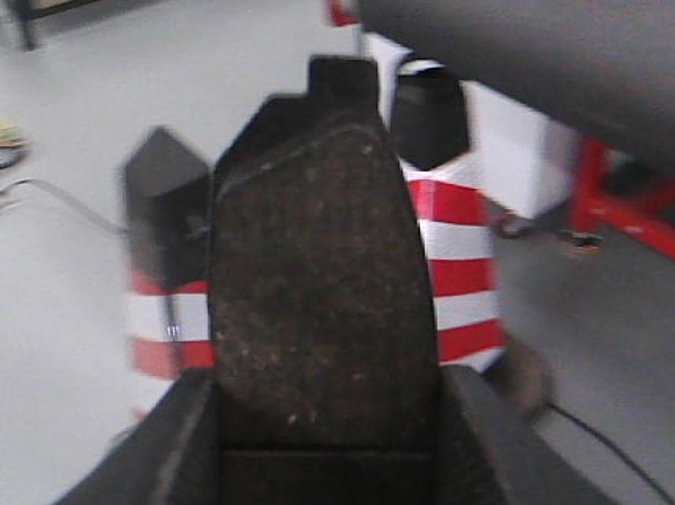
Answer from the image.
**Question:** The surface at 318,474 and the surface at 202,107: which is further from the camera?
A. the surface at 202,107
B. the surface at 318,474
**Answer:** A

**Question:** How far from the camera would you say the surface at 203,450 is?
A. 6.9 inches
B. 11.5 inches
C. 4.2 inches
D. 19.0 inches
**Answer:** C

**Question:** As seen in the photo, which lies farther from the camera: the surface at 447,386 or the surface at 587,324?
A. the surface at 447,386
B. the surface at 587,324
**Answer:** B

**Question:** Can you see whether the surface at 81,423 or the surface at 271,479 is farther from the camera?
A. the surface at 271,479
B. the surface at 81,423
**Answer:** B

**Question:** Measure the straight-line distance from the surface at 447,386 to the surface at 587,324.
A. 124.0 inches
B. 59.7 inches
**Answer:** B

